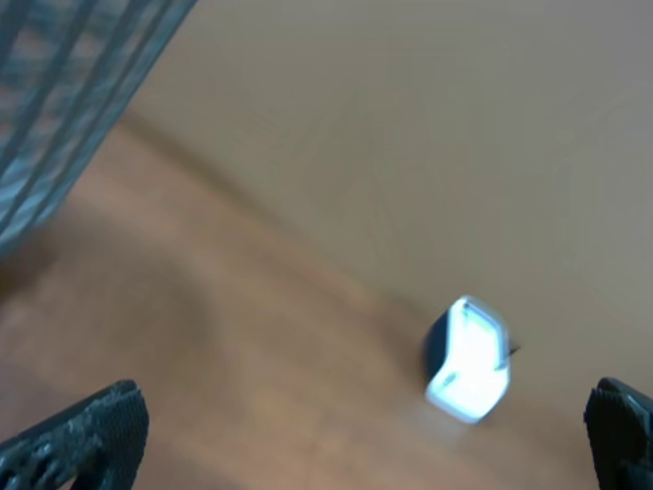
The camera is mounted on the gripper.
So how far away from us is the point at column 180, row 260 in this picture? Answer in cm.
45.8

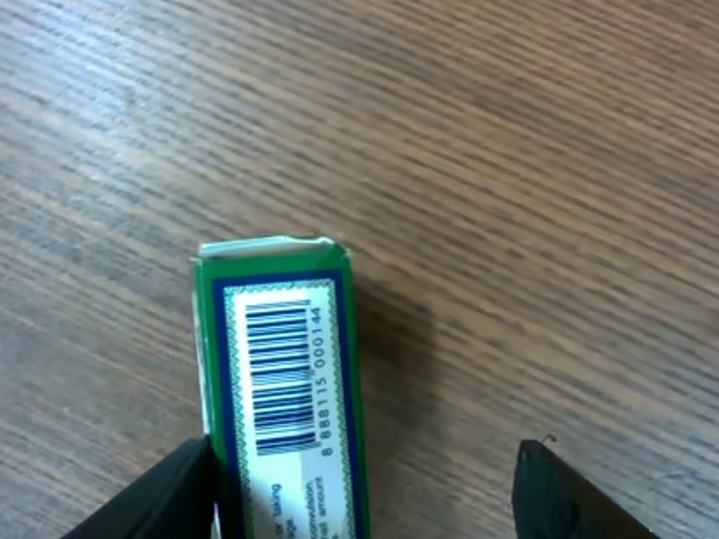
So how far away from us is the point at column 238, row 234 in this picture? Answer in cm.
12.7

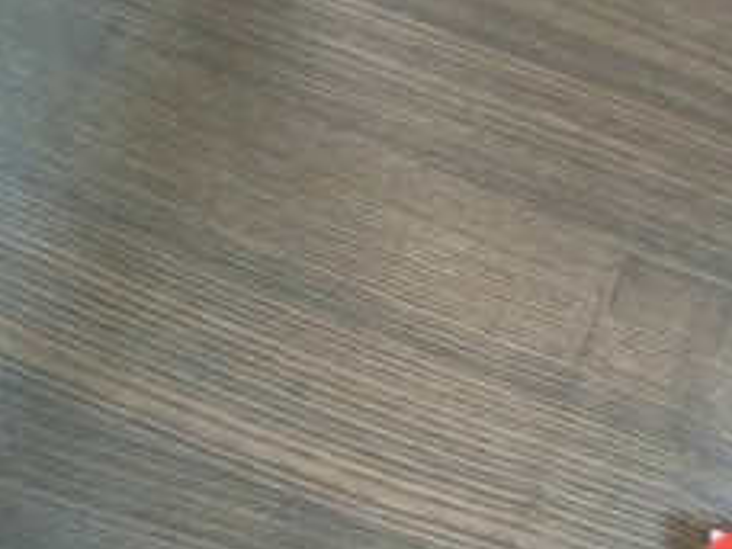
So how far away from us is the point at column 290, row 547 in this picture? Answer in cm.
29.3

